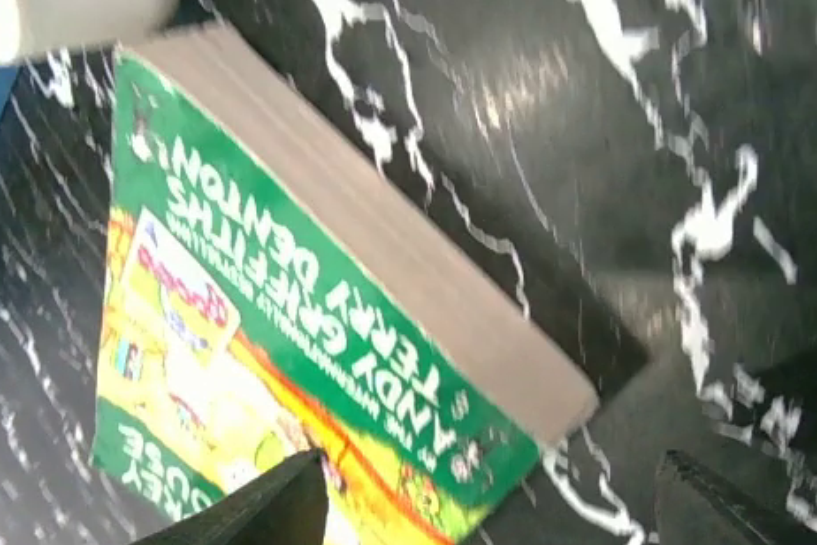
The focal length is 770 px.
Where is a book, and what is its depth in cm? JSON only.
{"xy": [312, 328], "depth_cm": 18.4}
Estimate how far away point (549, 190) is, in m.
0.15
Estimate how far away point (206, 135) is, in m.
0.17
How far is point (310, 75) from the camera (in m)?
0.18
